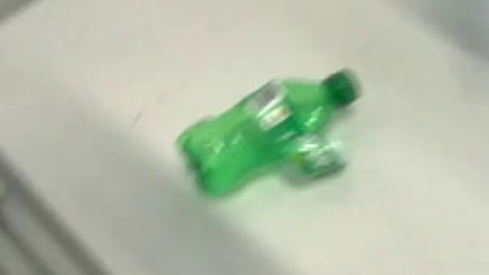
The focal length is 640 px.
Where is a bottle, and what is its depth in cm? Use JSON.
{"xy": [272, 128], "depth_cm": 51.4}
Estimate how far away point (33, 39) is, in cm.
70.4
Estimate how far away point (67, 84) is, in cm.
65.2
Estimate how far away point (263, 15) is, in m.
0.674
